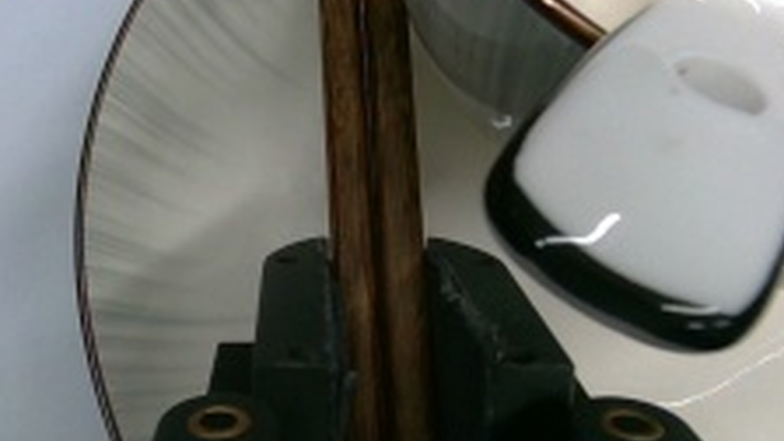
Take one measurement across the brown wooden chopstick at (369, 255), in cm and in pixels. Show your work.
Real span ≈ 1.1 cm
Edges: (335, 257), (422, 253)
Span in the image = √((422 − 335)² + (257 − 253)²) = 87 px
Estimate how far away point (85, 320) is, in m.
0.10
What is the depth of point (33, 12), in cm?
16.0
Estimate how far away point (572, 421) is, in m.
0.07
